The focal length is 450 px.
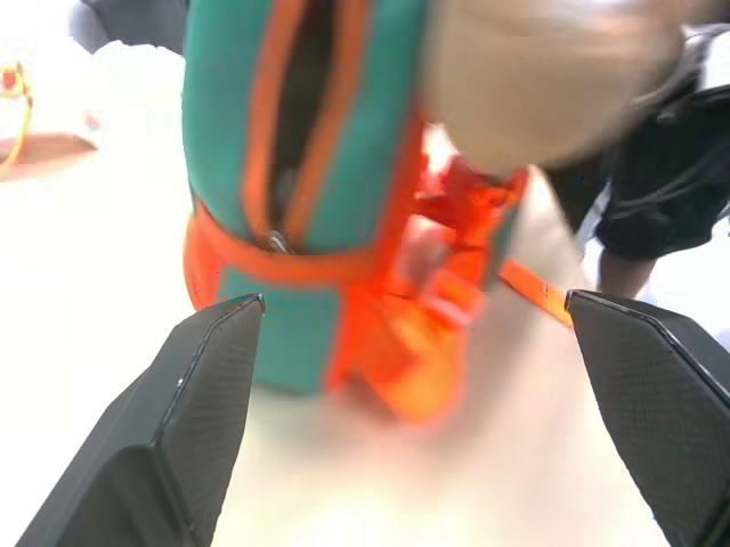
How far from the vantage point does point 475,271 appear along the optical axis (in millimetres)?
241

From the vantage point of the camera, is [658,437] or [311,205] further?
[311,205]

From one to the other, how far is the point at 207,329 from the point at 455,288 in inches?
6.95

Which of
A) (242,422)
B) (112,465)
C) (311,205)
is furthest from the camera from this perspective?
(311,205)

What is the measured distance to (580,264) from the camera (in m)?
0.451

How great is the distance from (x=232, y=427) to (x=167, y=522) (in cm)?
2.1

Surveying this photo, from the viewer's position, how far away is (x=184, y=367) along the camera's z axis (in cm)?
6.6

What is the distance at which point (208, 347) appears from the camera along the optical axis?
0.071m

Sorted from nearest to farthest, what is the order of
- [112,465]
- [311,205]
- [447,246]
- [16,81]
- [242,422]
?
[112,465] → [242,422] → [311,205] → [447,246] → [16,81]

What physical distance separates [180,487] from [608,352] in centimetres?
7.9

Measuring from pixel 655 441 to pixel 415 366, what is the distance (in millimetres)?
148

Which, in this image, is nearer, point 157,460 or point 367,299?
point 157,460

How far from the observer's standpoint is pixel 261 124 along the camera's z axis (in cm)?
13.8

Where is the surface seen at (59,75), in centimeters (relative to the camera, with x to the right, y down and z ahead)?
(-27.5, -18.1, 40.0)

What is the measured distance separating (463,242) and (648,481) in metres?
0.172

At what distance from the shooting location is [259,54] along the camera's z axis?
0.410 ft

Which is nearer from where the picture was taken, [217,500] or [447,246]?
[217,500]

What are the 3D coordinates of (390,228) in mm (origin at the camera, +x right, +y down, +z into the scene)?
(9, -17, 163)

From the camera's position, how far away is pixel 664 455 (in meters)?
0.070

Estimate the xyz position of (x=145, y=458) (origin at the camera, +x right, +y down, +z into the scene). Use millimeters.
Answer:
(-28, 23, 56)

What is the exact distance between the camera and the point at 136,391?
6.3cm

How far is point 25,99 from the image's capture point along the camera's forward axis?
0.397 meters
